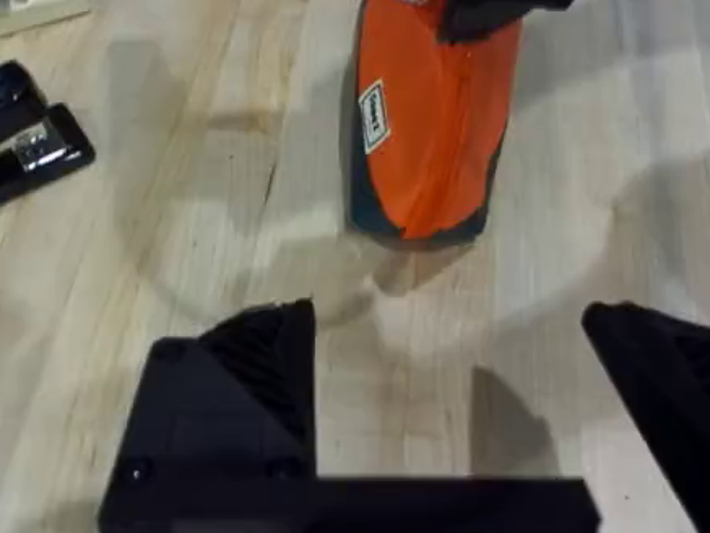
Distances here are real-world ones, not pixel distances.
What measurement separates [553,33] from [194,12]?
252 mm

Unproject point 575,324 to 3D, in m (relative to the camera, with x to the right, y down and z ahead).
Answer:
(0.122, 0.032, 0.336)

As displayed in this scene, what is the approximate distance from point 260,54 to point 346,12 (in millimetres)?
73

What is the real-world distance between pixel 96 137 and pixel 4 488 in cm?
19.9

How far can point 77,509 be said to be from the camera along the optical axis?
0.862 ft

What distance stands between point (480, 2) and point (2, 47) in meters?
0.33

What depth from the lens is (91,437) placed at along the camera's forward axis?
0.28m

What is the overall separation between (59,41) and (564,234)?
1.119ft

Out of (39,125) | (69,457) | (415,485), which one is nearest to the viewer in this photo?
(415,485)

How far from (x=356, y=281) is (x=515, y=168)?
130 millimetres

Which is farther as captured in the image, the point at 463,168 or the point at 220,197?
the point at 220,197

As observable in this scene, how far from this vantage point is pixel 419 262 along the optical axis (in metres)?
0.34

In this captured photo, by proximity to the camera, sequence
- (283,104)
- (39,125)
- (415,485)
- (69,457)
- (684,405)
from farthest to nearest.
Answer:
(283,104) > (39,125) > (69,457) > (684,405) > (415,485)

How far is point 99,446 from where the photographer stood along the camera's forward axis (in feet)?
0.90

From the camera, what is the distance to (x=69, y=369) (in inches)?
11.36

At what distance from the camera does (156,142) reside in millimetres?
351

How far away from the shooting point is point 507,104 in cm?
34.4

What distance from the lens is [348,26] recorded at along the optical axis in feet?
1.35

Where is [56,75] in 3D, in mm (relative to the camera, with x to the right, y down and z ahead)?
(-188, -120, 363)

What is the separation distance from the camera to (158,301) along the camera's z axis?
309mm

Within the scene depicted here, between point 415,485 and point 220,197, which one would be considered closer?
point 415,485

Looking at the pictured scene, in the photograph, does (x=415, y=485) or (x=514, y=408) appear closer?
(x=415, y=485)

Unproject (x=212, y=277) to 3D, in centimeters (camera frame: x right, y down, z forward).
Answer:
(-7.8, 0.6, 31.9)
